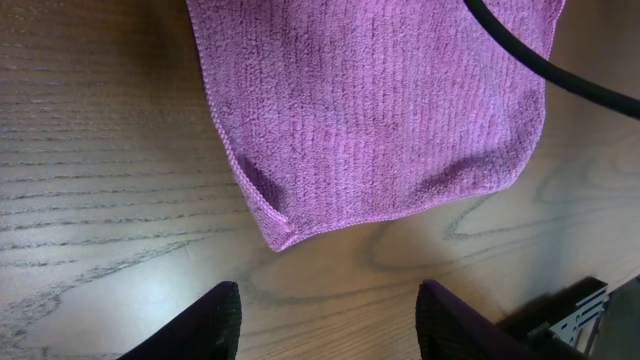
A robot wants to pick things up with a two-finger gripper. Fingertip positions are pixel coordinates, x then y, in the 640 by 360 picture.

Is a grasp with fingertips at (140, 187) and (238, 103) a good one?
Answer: No

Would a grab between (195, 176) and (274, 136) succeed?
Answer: No

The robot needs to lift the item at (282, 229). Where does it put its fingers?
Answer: [[231, 215], [288, 185]]

